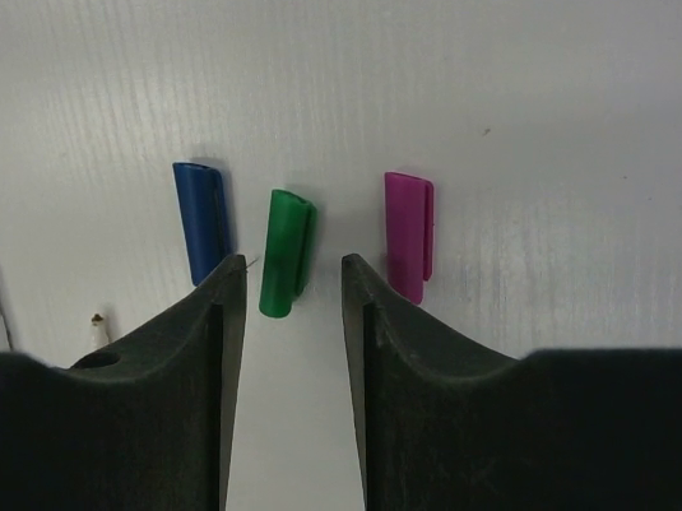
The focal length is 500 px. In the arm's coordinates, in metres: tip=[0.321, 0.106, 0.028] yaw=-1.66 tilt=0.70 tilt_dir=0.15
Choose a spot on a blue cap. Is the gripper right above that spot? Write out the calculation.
Blue cap: at (199, 182)
Where the gripper would land: (299, 255)
Gap right in the image ≈ -0.031 m
Gap up in the image ≈ 0.023 m
Image right, in the arm's axes = (cos(yaw), sin(yaw)) = (cos(-1.66), sin(-1.66)) = (-0.089, -0.996)
Image up, in the arm's axes = (-sin(yaw), cos(yaw)) = (0.996, -0.089)
Move = gap right * image right + gap up * image up = -0.031 * (-0.089, -0.996) + 0.023 * (0.996, -0.089) = (0.026, 0.029) m
Target = tip + move = (0.321, 0.106) + (0.026, 0.029) = (0.347, 0.135) m
Length of the move = sqrt(0.026^2 + 0.029^2) = 0.039 m
Lined up (within 0.02 m)? 0.039 >= 0.02, so no
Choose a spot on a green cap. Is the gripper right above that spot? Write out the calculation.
Green cap: at (292, 217)
Where the gripper would land: (299, 255)
Gap right in the image ≈ -0.001 m
Gap up in the image ≈ 0.013 m
Image right, in the arm's axes = (cos(yaw), sin(yaw)) = (cos(-1.66), sin(-1.66)) = (-0.089, -0.996)
Image up, in the arm's axes = (-sin(yaw), cos(yaw)) = (0.996, -0.089)
Move = gap right * image right + gap up * image up = -0.001 * (-0.089, -0.996) + 0.013 * (0.996, -0.089) = (0.013, 0.000) m
Target = tip + move = (0.321, 0.106) + (0.013, 0.000) = (0.334, 0.106) m
Length of the move = sqrt(0.013^2 + 0.000^2) = 0.013 m
Lined up (within 0.02 m)? 0.013 < 0.02, so yes
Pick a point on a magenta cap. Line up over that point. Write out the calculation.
Magenta cap: at (408, 193)
Where the gripper would land: (299, 255)
Gap right in the image ≈ 0.033 m
Gap up in the image ≈ 0.022 m
Image right, in the arm's axes = (cos(yaw), sin(yaw)) = (cos(-1.66), sin(-1.66)) = (-0.089, -0.996)
Image up, in the arm's axes = (-sin(yaw), cos(yaw)) = (0.996, -0.089)
Move = gap right * image right + gap up * image up = 0.033 * (-0.089, -0.996) + 0.022 * (0.996, -0.089) = (0.019, -0.035) m
Target = tip + move = (0.321, 0.106) + (0.019, -0.035) = (0.340, 0.071) m
Length of the move = sqrt(0.019^2 + (-0.035)^2) = 0.040 m
Lined up before the move (within 0.02 m)? 0.040 >= 0.02, so no
